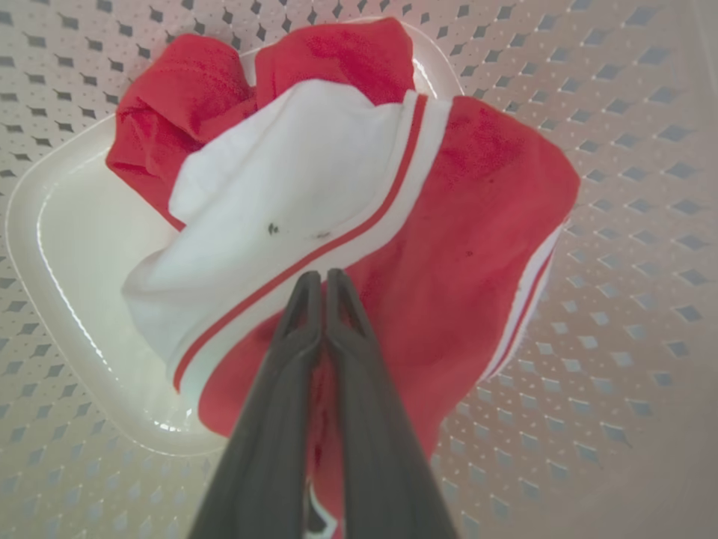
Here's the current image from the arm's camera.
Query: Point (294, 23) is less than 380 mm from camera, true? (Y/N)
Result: Y
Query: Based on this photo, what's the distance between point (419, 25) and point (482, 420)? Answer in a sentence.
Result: The segment joining point (419, 25) and point (482, 420) has a length of 194 mm.
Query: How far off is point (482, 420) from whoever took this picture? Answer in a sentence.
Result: Point (482, 420) appears at a camera distance of 178 mm.
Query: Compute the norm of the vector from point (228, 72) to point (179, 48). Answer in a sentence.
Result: A string stretched from point (228, 72) to point (179, 48) would measure 21 mm.
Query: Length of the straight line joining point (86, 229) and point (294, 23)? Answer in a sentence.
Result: The estimated distance from point (294, 23) to point (86, 229) is 150 mm.
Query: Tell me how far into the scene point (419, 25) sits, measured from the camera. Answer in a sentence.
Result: From the viewpoint of this photo, point (419, 25) is 180 mm away.
